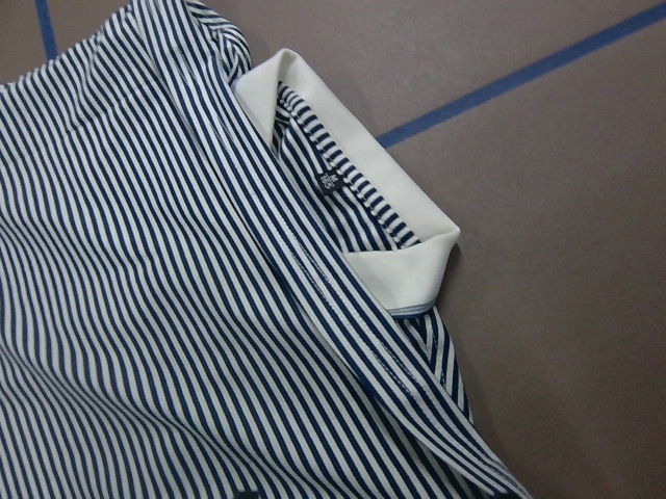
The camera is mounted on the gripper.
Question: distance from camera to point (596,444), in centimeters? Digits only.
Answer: 22.2

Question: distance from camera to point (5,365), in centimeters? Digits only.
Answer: 28.9

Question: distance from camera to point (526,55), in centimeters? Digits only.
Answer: 28.4

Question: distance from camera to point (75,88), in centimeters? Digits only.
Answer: 34.6

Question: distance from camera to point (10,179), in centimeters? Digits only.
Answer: 33.2

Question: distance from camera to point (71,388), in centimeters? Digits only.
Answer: 27.3

